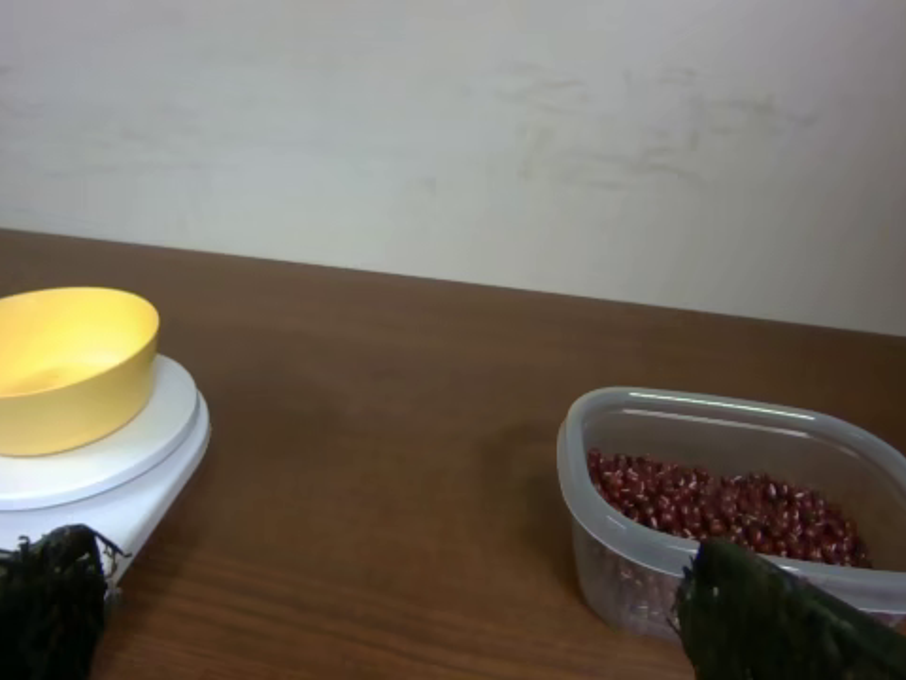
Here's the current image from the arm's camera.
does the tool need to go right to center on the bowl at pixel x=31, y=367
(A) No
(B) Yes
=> A
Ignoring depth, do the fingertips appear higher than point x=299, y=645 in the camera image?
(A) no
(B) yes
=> B
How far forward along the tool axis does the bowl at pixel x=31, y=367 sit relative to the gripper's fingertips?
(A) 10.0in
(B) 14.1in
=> A
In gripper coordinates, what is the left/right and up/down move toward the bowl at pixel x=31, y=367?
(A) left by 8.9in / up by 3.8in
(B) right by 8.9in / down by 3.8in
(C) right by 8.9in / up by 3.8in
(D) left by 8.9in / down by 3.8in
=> D
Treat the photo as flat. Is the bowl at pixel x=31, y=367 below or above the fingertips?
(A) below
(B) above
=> B
